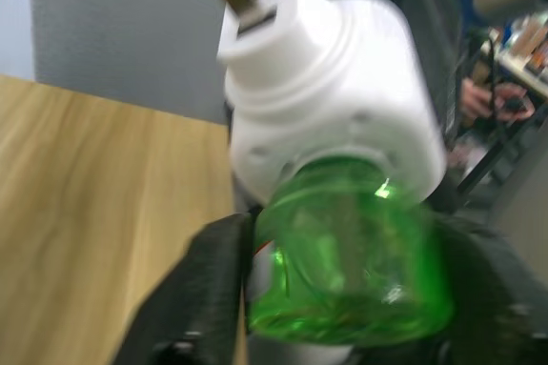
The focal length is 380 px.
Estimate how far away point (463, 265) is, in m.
0.074
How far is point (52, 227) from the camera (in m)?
0.336
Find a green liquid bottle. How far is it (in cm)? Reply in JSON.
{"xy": [347, 261], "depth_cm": 7.3}
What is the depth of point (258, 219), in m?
0.086
